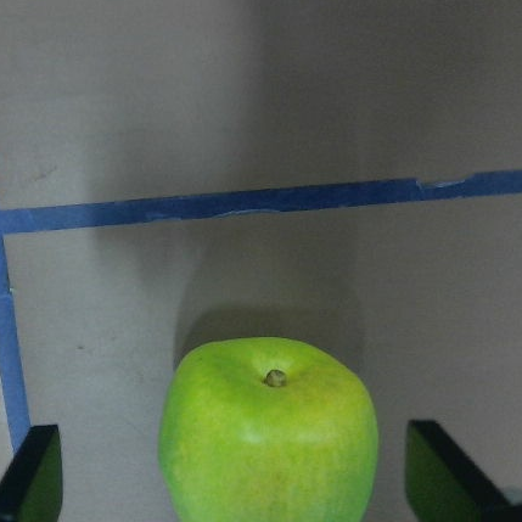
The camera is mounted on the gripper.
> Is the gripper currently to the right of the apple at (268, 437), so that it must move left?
No
